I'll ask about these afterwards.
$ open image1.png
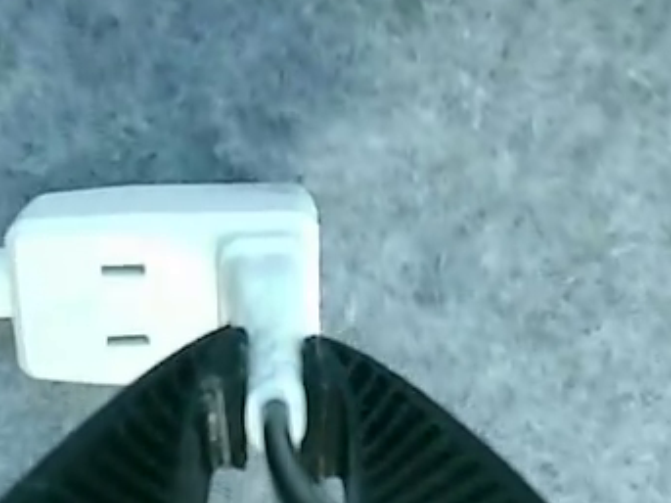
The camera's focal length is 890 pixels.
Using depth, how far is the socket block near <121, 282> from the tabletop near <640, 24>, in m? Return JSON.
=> {"answer_m": 0.093}
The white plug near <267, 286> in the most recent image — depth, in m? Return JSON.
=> {"answer_m": 0.133}
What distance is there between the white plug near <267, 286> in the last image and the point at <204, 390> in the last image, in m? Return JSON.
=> {"answer_m": 0.023}
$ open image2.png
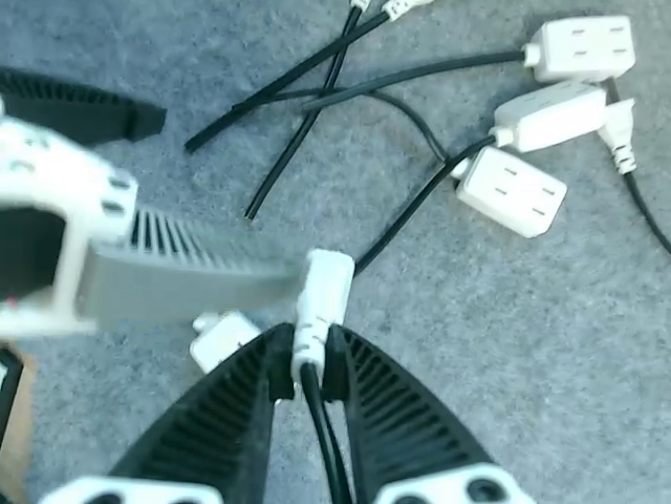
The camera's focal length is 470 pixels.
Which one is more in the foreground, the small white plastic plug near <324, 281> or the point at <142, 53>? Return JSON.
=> {"answer": "small white plastic plug near <324, 281>"}
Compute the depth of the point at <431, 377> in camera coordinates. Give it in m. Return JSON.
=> {"answer_m": 0.260}
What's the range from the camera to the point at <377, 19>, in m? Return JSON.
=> {"answer_m": 0.274}
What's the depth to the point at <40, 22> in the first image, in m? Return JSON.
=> {"answer_m": 0.144}
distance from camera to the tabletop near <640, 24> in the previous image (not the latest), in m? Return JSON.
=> {"answer_m": 0.144}
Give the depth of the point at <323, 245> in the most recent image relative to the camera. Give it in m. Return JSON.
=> {"answer_m": 0.263}
